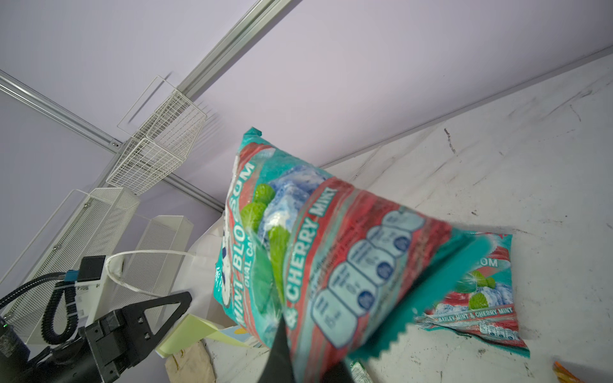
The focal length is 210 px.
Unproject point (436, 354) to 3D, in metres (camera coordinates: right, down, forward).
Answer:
(0.201, 0.234, 0.320)

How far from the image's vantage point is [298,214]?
0.09 metres

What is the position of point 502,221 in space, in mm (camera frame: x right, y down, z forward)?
(325, 53, 348)

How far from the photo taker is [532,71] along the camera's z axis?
0.43 meters

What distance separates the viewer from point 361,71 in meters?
0.46

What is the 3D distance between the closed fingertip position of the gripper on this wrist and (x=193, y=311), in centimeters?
31.3

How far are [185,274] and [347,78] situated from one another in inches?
18.63

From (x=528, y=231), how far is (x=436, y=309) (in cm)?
17.7

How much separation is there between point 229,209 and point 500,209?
44.0cm

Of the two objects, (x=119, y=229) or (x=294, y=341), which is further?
(x=119, y=229)

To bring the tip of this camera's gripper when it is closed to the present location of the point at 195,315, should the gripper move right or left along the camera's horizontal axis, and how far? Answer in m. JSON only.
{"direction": "left", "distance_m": 0.162}

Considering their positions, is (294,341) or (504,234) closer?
(294,341)

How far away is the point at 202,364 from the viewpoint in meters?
0.57

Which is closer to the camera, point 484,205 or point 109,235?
point 484,205

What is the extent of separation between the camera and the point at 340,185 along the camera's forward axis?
94mm

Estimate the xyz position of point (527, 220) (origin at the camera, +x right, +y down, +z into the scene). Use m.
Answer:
(0.347, 0.049, 0.330)

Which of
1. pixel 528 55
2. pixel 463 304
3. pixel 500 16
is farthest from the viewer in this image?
pixel 528 55

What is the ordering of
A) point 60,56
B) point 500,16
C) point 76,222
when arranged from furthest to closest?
1. point 76,222
2. point 60,56
3. point 500,16

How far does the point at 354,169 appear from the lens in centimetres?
59.0

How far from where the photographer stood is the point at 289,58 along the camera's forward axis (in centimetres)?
45.1

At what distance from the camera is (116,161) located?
68.8 cm

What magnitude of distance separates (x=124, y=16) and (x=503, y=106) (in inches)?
30.10

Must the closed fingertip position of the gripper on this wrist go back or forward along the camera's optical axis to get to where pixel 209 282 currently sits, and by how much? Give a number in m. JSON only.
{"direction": "forward", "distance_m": 0.253}

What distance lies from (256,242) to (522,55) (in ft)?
1.97

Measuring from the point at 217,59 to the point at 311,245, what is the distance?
48.8 centimetres

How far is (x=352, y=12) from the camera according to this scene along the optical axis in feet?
1.25

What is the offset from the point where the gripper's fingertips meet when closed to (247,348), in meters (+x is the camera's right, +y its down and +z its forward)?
(-0.135, 0.316, 0.427)
